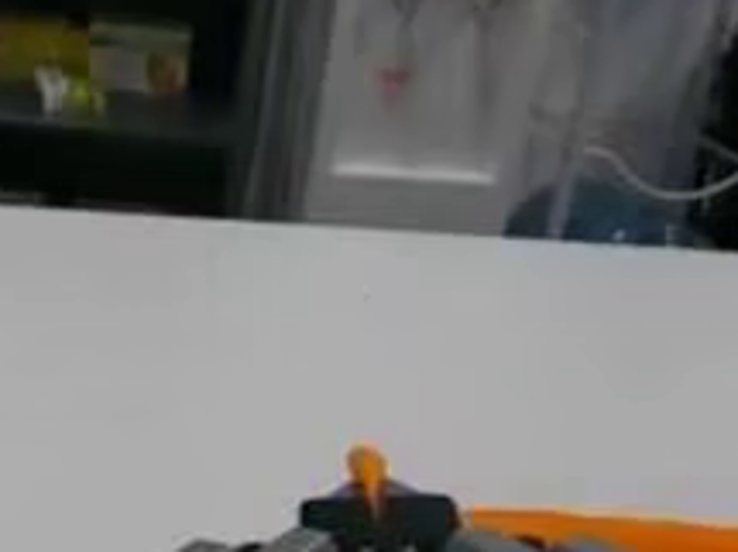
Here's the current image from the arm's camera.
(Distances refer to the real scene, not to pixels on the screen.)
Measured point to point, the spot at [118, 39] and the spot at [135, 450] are one hundred thirty-eight centimetres apart.
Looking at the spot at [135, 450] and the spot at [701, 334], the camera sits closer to the spot at [135, 450].
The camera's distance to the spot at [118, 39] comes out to one hundred sixty-two centimetres.
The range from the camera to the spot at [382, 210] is one hundred fifty-six centimetres.
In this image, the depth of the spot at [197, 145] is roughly one hundred fifty-four centimetres.
